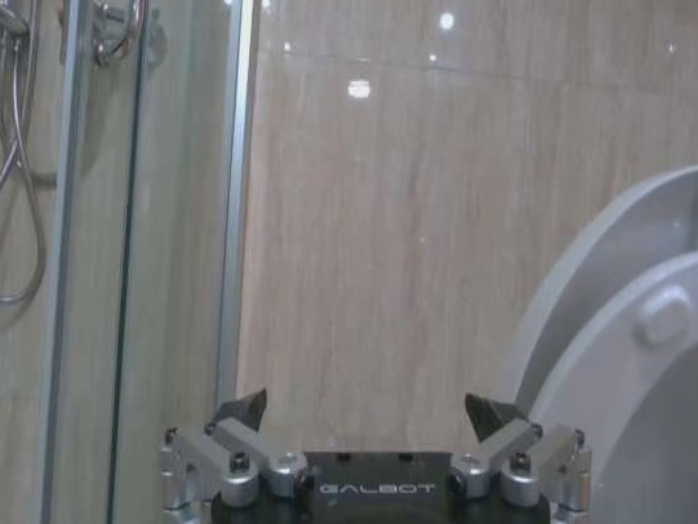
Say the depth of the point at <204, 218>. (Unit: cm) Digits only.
74.7
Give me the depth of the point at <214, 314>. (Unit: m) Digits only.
0.814
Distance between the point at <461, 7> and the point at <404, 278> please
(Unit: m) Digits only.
0.453
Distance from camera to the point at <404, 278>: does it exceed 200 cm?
Nope.
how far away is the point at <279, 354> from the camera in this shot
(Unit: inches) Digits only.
33.4
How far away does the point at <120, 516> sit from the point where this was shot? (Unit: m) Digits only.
0.497
